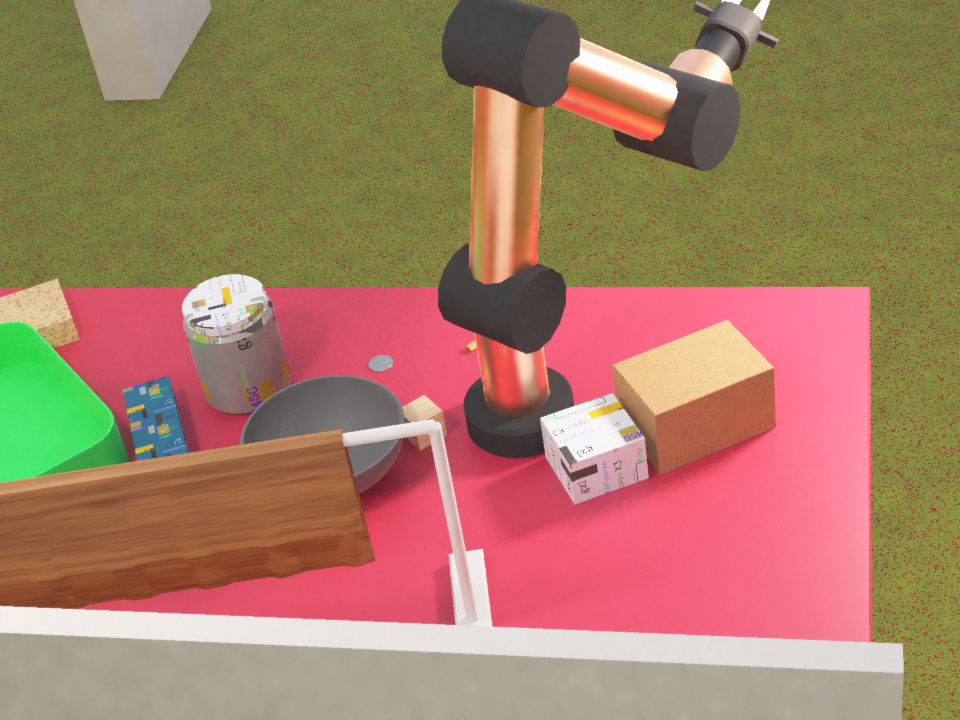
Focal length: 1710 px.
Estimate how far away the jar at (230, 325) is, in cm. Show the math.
Real span ≈ 13.4 cm
Opposite edges: (216, 277), (255, 408)
Span in pixels = √((255 − 216)² + (408 − 277)²) = 137 px
Distance from the camera = focal length × real span ÷ span in pixels = 1710 × 13.4 ÷ 137 = 167.3 cm
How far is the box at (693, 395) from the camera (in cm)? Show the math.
Real span ≈ 13.3 cm
Opposite edges: (633, 421), (770, 364)
Span in pixels = √((770 − 633)² + (421 − 364)²) = 148 px
Distance from the camera = focal length × real span ÷ span in pixels = 1710 × 13.3 ÷ 148 = 153.7 cm
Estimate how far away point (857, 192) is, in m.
3.15
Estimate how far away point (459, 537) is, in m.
1.36
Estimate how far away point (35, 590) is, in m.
1.38
